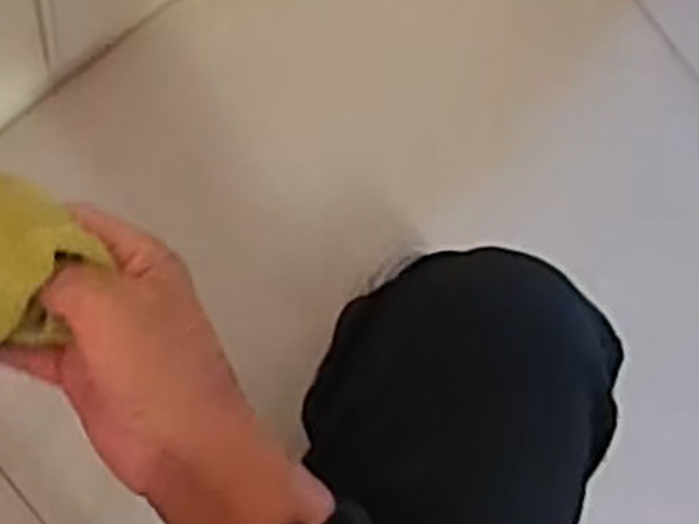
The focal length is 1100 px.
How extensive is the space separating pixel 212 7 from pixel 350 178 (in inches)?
8.61

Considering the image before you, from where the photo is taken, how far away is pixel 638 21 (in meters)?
1.108

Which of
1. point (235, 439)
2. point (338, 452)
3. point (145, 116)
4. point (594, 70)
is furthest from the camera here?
point (594, 70)

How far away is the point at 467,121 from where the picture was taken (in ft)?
3.688

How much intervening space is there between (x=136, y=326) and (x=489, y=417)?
0.188 metres

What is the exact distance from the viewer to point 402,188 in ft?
3.734

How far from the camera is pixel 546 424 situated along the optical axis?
51.7 cm

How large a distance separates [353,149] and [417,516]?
0.659 m

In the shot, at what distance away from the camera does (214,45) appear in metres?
1.070

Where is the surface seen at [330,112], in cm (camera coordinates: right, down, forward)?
(-2.1, -14.6, 111.6)

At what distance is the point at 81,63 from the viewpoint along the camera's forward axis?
0.942 metres

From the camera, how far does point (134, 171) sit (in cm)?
99.6

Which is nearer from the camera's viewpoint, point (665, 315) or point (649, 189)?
point (649, 189)

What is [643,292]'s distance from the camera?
1267 mm

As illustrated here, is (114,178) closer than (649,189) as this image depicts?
Yes

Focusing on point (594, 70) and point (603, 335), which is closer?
point (603, 335)

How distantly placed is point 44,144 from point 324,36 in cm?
29.9

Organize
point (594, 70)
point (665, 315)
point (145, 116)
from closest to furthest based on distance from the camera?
1. point (145, 116)
2. point (594, 70)
3. point (665, 315)

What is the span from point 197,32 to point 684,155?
50.1 centimetres

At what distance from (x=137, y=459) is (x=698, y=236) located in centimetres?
91.0

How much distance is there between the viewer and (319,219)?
114.3 centimetres

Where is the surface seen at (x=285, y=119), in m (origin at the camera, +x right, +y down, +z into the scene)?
(-0.066, -0.140, 1.113)

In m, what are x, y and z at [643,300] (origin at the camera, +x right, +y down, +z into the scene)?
(0.328, 0.046, 1.288)
